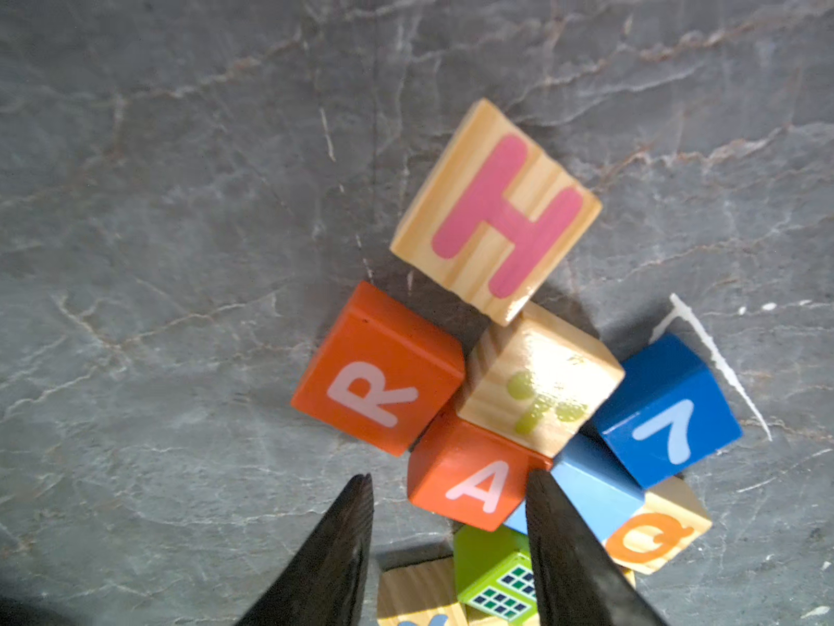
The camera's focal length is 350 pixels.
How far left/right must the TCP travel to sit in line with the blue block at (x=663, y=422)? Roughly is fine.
0.05m to the right.
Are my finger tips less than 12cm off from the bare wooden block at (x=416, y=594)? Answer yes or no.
Yes.
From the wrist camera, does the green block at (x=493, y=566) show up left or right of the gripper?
Right.
